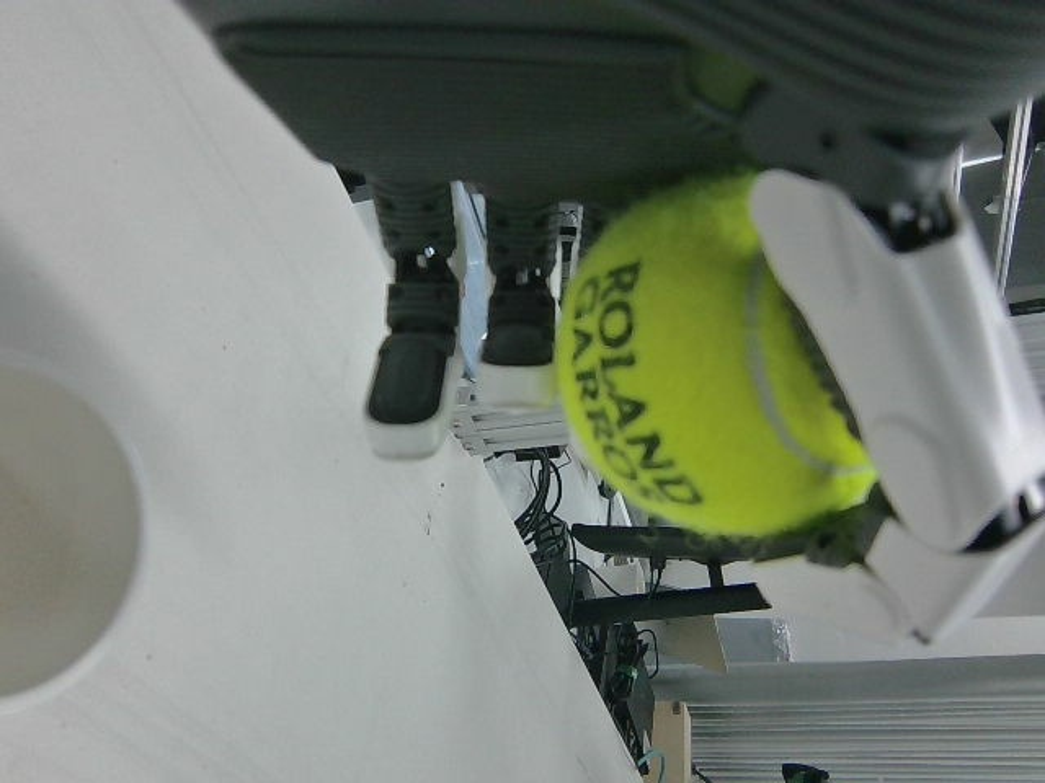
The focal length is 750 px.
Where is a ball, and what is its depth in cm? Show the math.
Pixel: (698, 406)
Edge pixels: (624, 216), (757, 535)
Size in pixels = √((757 − 624)² + (535 − 216)²) = 346 px
Real size ≈ 5.6 cm
Depth = focal length × real size / size in pixels = 750 × 5.6 / 346 = 12.1 cm
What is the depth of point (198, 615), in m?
0.382
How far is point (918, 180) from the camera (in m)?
0.076
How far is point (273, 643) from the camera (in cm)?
43.4
